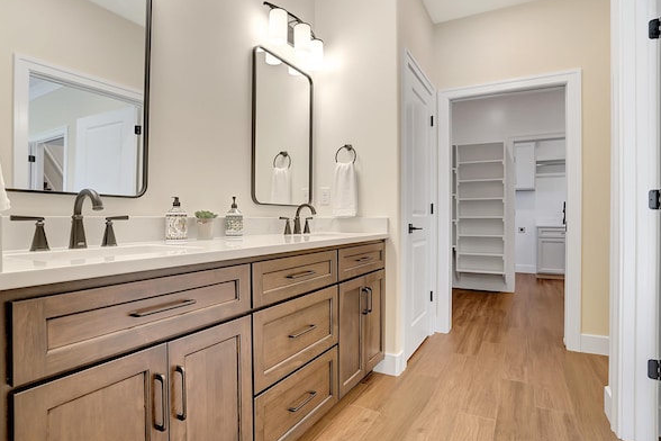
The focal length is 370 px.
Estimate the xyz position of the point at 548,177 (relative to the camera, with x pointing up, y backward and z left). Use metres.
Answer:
(0.78, -6.74, -3.88)

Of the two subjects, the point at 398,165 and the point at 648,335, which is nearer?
the point at 648,335

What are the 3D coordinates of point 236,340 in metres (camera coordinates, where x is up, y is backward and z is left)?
(-0.39, -1.21, 0.31)

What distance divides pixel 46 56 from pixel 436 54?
3.03m

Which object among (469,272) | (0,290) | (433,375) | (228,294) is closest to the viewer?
(0,290)

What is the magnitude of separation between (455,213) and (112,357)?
504 centimetres

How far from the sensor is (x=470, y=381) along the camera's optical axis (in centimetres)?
230

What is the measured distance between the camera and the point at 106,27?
141cm

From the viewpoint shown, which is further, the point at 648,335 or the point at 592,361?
the point at 592,361

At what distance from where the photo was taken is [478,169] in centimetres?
527

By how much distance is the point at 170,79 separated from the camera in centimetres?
165

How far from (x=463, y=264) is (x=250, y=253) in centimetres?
452

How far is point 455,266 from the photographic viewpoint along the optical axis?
5263mm

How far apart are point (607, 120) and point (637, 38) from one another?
1.32 meters

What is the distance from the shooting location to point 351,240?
1.93m

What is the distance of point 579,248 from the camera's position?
2.88 m

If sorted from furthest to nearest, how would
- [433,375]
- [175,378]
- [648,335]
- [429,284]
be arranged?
1. [429,284]
2. [433,375]
3. [648,335]
4. [175,378]

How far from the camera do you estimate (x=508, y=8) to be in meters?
3.13

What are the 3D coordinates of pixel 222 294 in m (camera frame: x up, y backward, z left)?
(-0.23, -1.16, 0.34)

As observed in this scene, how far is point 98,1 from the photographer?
1.38 meters

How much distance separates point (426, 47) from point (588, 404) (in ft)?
8.89

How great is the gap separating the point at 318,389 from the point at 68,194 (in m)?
1.28
